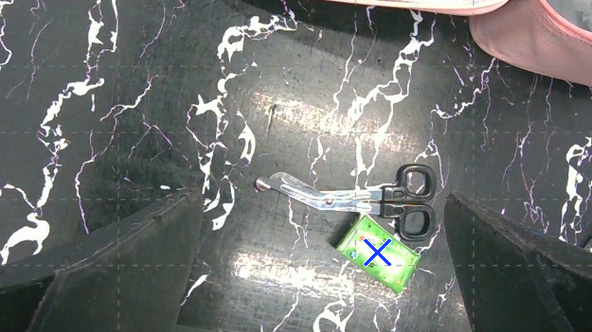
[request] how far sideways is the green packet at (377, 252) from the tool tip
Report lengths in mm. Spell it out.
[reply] Right by thirty-nine millimetres.
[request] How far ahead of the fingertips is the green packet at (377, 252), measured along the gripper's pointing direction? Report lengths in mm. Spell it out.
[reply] Fifty-five millimetres.
